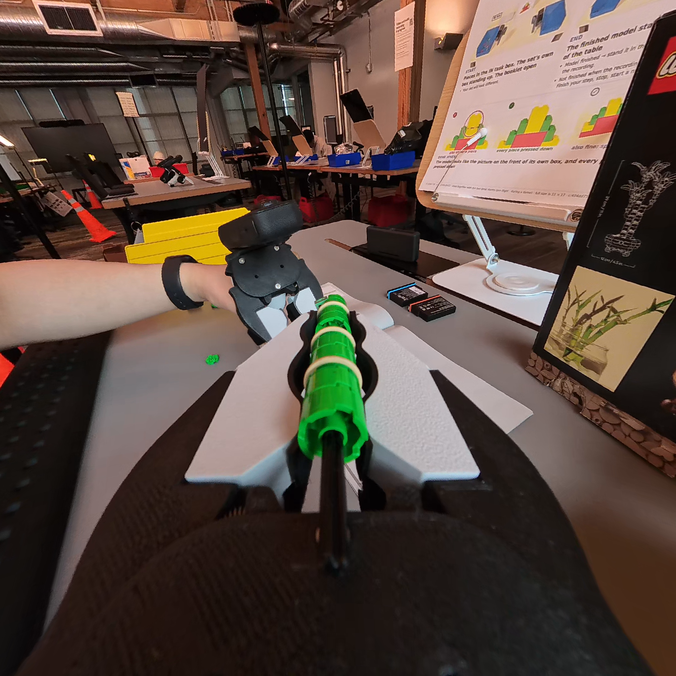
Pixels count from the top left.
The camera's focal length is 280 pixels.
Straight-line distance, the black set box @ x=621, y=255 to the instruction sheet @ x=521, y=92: 10 inches.
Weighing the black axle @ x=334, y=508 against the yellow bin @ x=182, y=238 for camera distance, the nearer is the black axle.
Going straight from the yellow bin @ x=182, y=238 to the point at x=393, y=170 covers 79 inches.
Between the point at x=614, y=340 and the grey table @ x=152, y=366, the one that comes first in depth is the point at x=614, y=340.
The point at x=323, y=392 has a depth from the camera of 3 inches.
